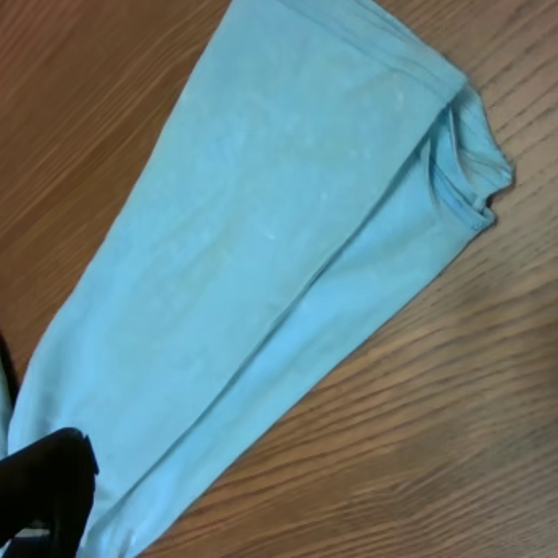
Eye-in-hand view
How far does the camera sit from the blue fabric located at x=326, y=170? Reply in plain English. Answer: It's about 30.3 centimeters away.
